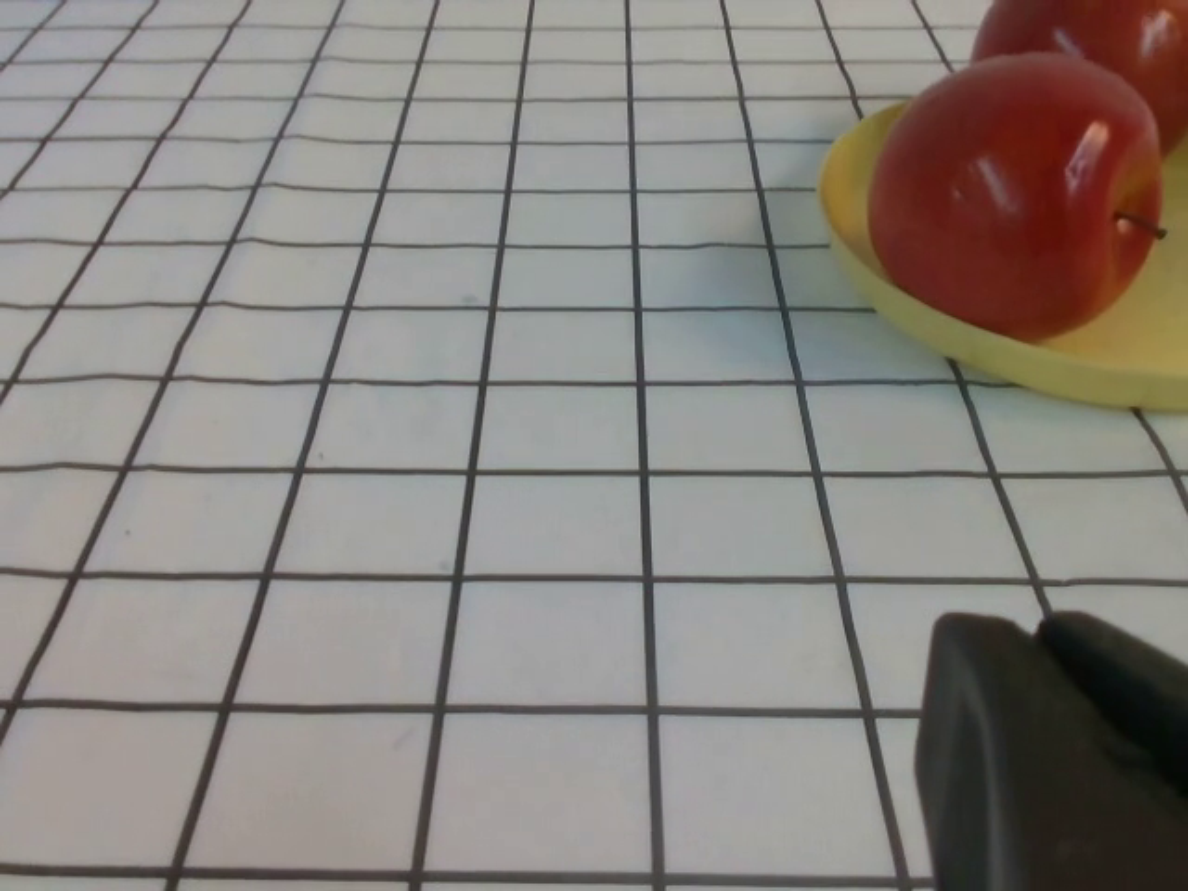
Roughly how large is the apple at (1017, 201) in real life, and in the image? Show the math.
True size ≈ 8.0 cm
Edges: (971, 324), (1072, 56)
Apparent size = sqrt((1072 - 971)^2 + (324 - 56)^2) = 286 px
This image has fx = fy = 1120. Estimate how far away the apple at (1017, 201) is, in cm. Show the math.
Depth = focal length * true size / apparent size = 1120 * 8.0 / 286 = 31.3 cm
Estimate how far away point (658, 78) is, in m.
0.50
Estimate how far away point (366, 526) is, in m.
0.30
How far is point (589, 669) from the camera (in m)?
0.27
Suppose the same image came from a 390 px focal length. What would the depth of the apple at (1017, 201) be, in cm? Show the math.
Depth = focal length * true size / apparent size = 390 * 8.0 / 286 = 10.9 cm
